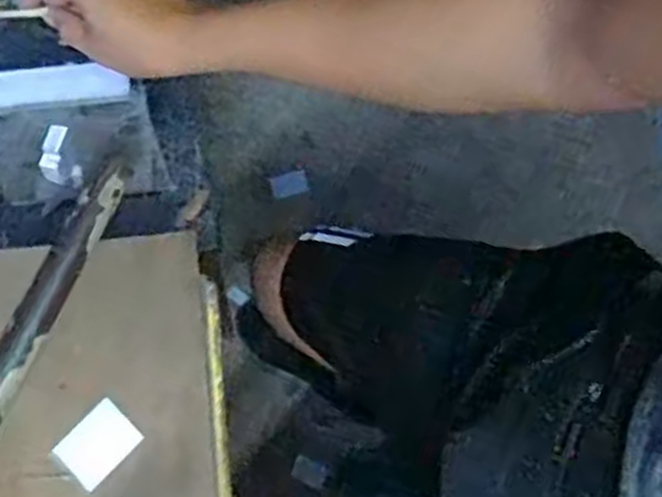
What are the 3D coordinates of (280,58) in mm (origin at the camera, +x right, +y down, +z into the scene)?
(-34, -122, 532)

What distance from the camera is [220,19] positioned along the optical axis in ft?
1.763

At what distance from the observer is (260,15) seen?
529mm

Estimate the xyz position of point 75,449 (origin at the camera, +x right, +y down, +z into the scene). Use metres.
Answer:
(-0.174, 0.135, 0.568)

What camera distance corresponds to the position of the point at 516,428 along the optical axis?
1.693ft

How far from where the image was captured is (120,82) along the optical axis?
0.599 metres

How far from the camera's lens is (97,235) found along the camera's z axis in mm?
592

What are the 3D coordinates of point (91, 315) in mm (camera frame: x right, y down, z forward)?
(-171, 47, 588)

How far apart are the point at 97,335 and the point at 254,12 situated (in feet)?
0.816

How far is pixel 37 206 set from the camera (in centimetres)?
79.7

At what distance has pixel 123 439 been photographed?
1.887 feet

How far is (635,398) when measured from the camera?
480 millimetres

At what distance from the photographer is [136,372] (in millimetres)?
592
